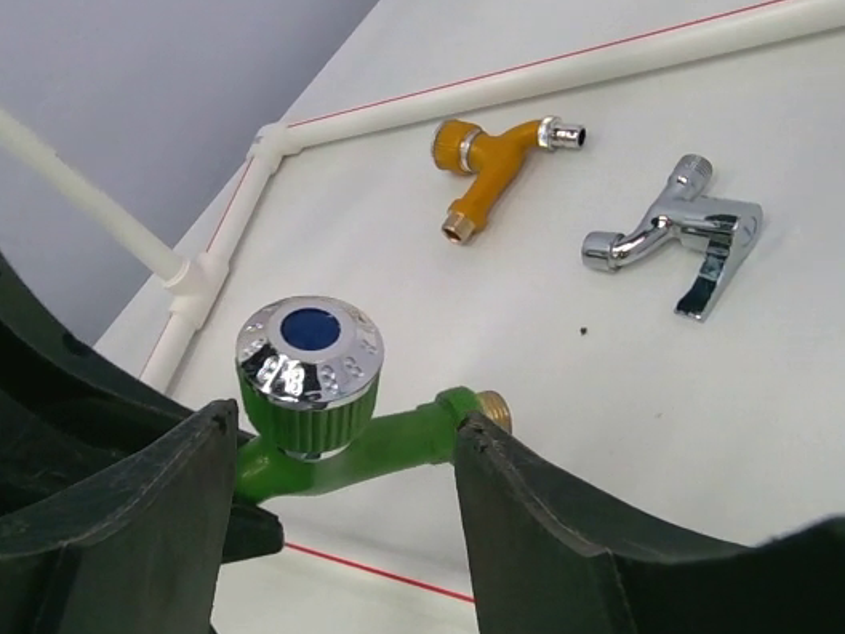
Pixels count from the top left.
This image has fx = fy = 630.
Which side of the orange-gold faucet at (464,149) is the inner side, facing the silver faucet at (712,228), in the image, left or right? right
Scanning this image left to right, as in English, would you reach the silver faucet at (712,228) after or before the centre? after
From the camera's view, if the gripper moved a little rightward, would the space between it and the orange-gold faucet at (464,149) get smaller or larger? smaller
